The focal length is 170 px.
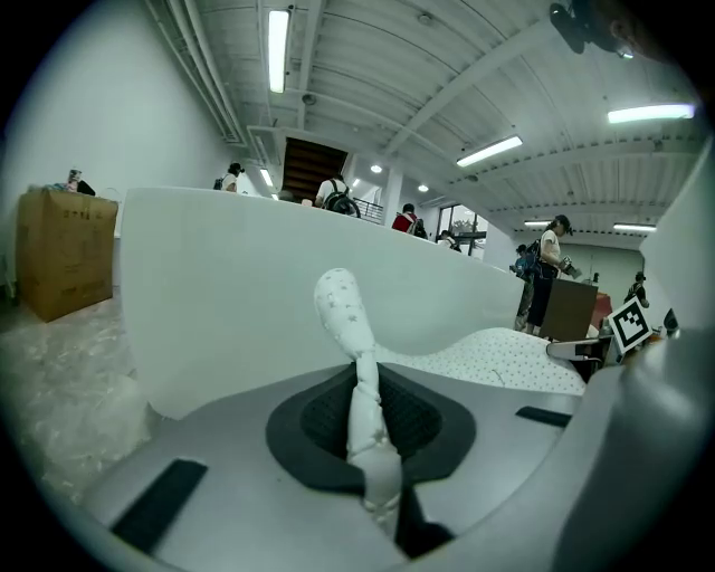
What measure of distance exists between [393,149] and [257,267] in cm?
338.9

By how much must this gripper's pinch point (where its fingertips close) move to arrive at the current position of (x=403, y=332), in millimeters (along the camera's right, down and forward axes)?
(99, 71, 288)

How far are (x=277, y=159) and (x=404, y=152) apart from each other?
114.42 inches

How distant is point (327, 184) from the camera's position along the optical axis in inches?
73.22

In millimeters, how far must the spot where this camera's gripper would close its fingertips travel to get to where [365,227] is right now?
261

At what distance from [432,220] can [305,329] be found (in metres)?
7.53

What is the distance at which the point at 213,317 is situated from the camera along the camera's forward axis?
26.1 centimetres

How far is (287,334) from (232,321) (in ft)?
0.36

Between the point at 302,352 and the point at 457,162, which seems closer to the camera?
the point at 302,352

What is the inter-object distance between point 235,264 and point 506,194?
192.96 inches

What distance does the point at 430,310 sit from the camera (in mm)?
413

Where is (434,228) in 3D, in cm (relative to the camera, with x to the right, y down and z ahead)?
(312.2, -227.6, 665.6)

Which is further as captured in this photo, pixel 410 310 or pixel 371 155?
pixel 371 155

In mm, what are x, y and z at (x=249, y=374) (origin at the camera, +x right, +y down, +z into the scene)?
(-243, 204, 302)

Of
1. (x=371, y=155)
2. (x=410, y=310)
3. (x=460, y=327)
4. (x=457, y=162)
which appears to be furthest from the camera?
(x=371, y=155)

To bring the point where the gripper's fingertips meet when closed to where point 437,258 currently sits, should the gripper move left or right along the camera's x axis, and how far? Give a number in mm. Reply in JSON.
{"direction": "right", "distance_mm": 180}

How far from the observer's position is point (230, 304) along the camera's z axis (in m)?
0.27

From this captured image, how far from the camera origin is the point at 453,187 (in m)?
3.47

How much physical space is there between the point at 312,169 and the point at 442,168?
9.152 feet

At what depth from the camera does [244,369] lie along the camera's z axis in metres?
0.29

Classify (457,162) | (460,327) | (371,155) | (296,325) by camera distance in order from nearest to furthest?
(296,325)
(460,327)
(457,162)
(371,155)

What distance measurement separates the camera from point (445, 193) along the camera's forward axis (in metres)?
3.58

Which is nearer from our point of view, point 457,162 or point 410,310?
point 410,310

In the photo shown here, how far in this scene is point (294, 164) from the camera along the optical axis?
302.1cm

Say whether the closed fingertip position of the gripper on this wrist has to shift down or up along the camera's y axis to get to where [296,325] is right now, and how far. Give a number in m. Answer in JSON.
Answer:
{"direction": "down", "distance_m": 0.033}

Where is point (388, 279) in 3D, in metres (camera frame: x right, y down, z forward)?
(0.059, -0.004, 0.354)

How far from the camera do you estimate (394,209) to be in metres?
3.08
